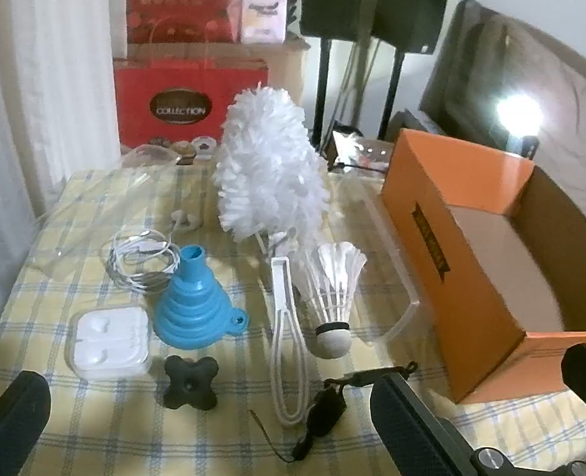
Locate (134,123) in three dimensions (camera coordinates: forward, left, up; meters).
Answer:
(0.670, 0.295, 0.226)

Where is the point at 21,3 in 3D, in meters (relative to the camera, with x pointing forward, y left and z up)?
(0.263, 0.255, 0.251)

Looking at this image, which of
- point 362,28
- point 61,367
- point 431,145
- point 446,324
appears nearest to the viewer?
point 61,367

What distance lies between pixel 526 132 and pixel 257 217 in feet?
2.35

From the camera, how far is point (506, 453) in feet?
0.78

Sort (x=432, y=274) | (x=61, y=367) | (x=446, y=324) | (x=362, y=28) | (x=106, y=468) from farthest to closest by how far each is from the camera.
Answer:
(x=362, y=28) → (x=432, y=274) → (x=446, y=324) → (x=61, y=367) → (x=106, y=468)

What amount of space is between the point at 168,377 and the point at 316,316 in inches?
4.65

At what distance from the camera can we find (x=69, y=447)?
18.9 centimetres

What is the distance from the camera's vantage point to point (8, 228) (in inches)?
15.85

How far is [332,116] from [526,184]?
83.0cm

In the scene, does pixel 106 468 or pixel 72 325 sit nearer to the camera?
pixel 106 468

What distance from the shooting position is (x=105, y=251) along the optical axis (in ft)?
1.08

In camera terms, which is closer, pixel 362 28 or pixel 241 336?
pixel 241 336

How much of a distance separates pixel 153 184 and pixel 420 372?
34.6 centimetres

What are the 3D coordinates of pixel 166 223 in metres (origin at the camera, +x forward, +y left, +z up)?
(0.373, 0.127, 0.015)

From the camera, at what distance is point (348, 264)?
0.30 m

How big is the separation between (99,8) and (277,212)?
43.9 cm

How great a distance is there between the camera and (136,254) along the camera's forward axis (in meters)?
0.34

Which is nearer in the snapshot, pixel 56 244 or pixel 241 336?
pixel 241 336

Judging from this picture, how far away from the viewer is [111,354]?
9.40 inches

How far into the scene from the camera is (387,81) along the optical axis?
1.14 m

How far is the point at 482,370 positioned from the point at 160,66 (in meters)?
0.66

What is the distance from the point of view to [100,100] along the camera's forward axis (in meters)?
0.51
